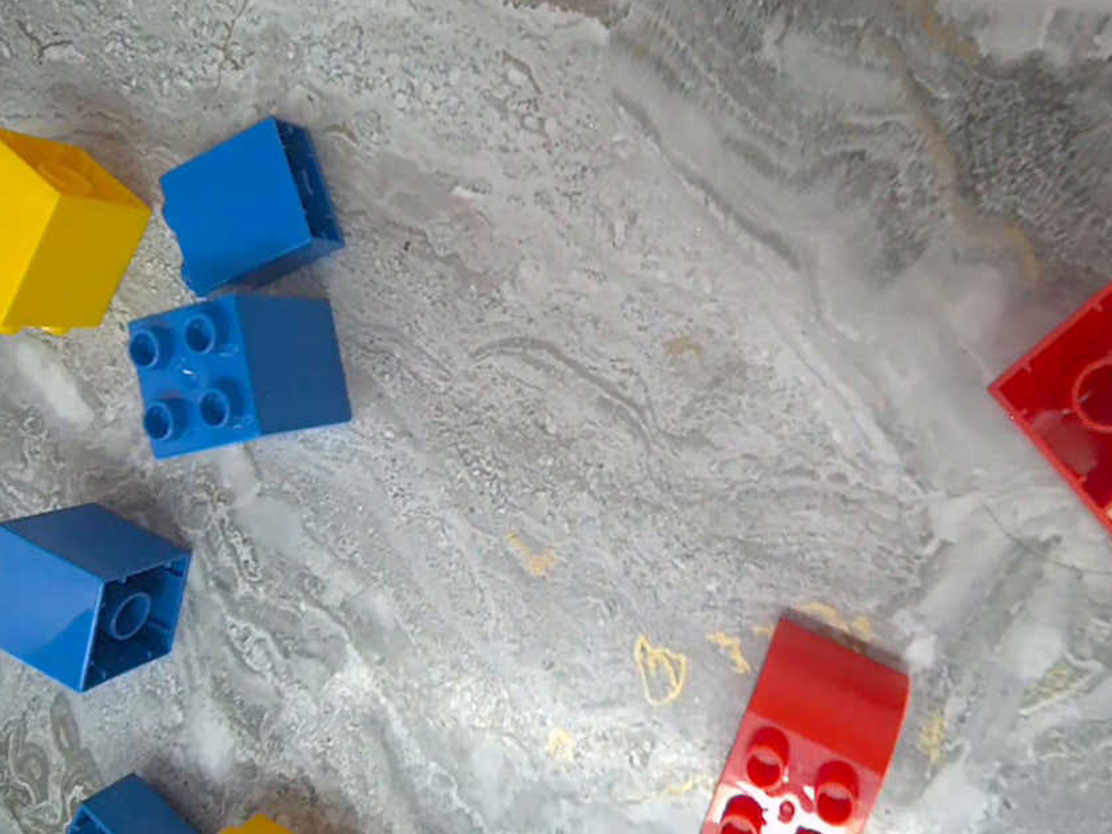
Tearing strips off a print of this image starting at its bottom, which of the blue brick at pixel 244,203 or the blue lego at pixel 84,581 is torn away first?
A) the blue lego B) the blue brick
A
If the photo is rotated 90 degrees clockwise, which ends up farther left: the blue lego at pixel 84,581 or the blue brick at pixel 244,203?
A) the blue brick B) the blue lego
B
Scanning this image right to left, as in Arabic, would you reach the blue brick at pixel 244,203 before or after the centre?
A) after B) before
A
Is the pixel column number of the blue brick at pixel 244,203 higher than that of the image's centre column?
A) yes B) no
B
